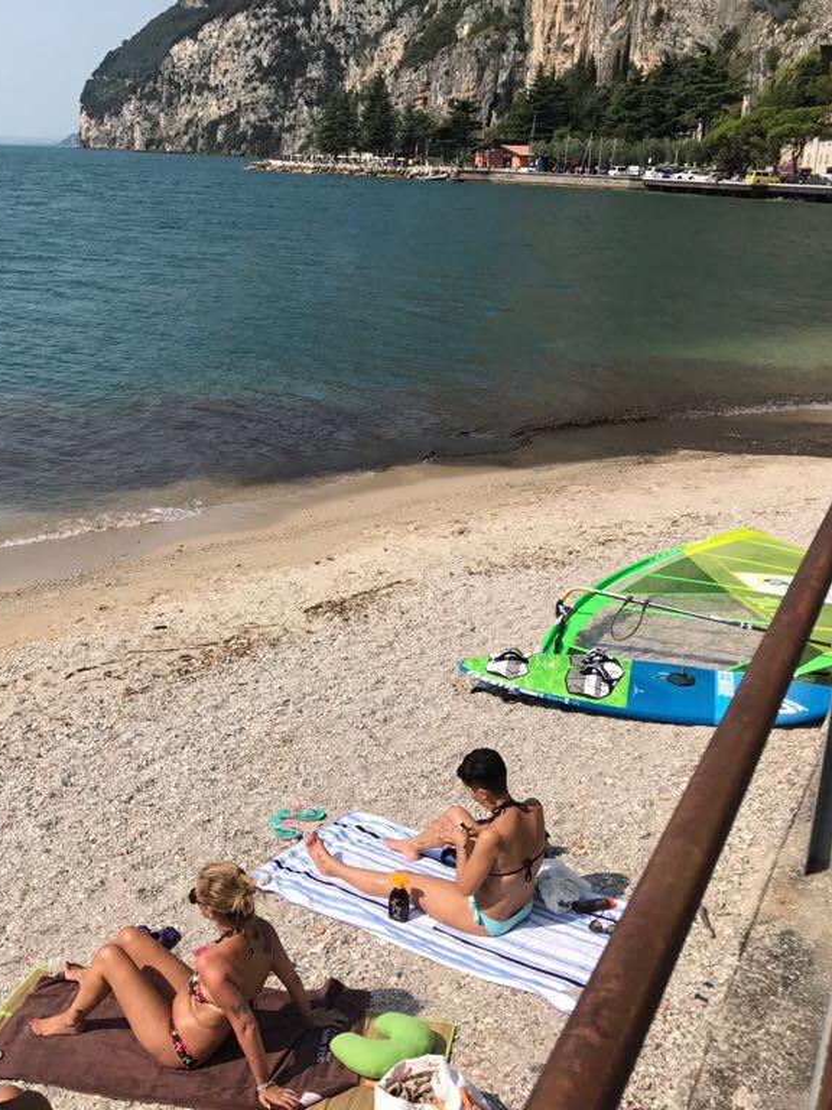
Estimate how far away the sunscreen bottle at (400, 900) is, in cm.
634.8
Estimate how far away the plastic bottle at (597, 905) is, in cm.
625.4
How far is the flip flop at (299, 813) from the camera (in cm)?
764.5
